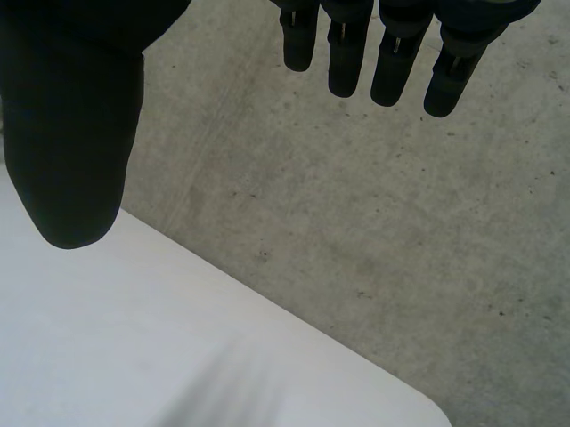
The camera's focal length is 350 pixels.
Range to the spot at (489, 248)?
About 629 mm
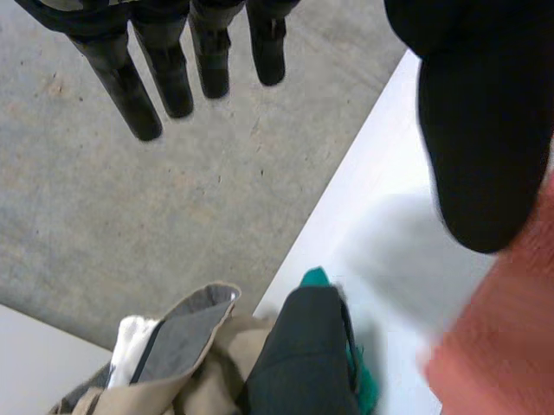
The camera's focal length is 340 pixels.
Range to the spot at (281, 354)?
About 188 mm
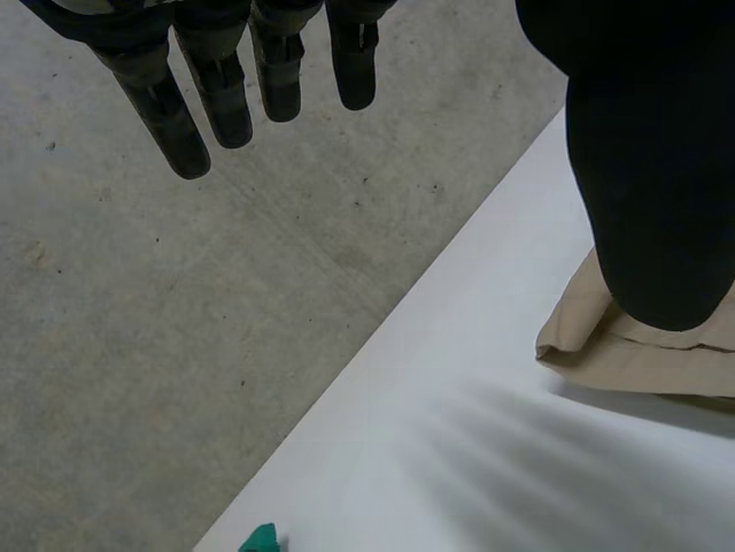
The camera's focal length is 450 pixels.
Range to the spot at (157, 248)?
About 608 mm
